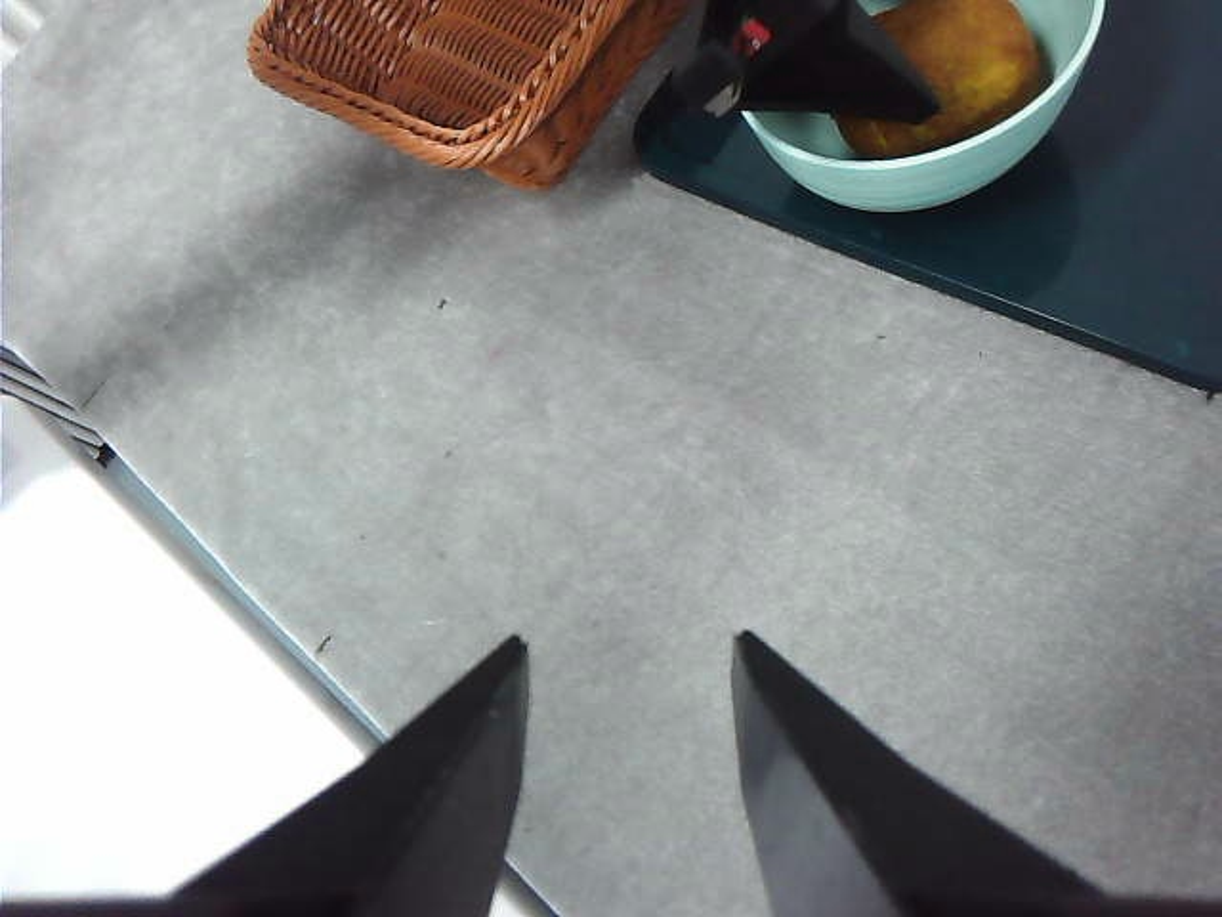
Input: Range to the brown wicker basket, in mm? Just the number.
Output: 417
